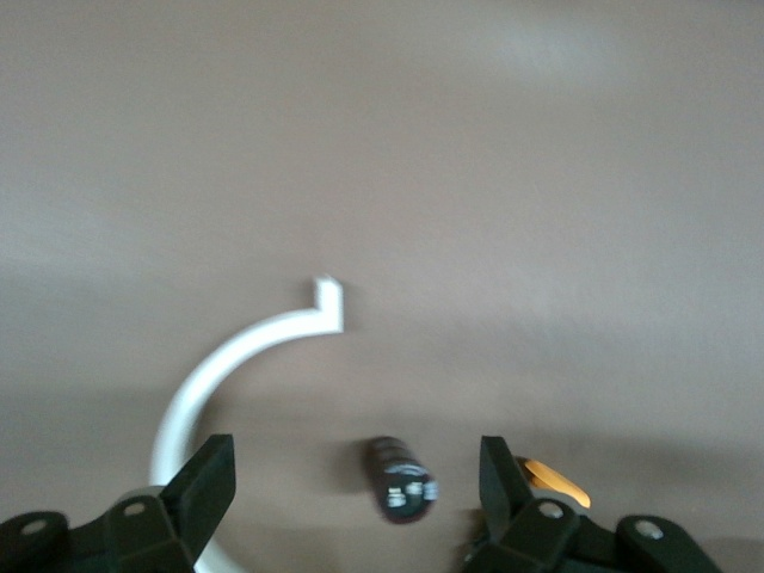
(1) I'd like the distance from the camera to the capacitor. Tell me briefly.
Solution: 208 mm or so.
(2) Is the capacitor small enough across to fit a 50 mm opening?
Solution: yep
(3) How distant is the capacitor at (399, 479) from the white curved strip at (228, 371)? Tell me briefly.
Solution: 97 mm
